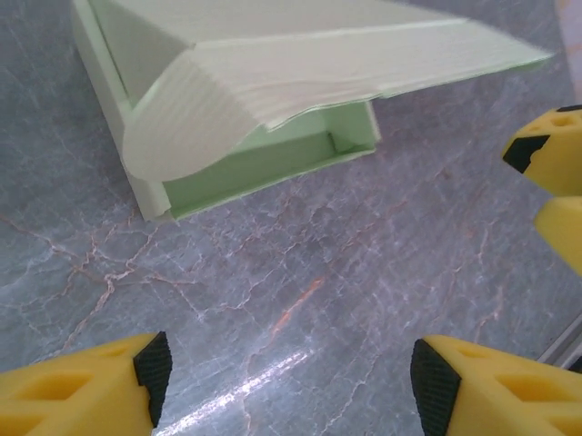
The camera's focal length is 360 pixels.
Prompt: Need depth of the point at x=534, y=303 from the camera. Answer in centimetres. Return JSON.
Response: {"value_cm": 40.7}

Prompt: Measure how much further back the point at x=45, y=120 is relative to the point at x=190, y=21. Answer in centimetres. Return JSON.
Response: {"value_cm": 5.7}

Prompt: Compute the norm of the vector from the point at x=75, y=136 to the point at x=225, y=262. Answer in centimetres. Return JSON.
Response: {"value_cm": 10.5}

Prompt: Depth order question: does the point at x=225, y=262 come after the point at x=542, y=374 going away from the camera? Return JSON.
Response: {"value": true}

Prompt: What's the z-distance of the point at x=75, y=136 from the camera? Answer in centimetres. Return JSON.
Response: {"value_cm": 18.1}

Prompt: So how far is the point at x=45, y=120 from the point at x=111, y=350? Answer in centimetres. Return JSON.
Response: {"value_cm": 14.7}

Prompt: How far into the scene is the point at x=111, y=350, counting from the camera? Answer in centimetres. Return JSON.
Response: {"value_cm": 7.9}

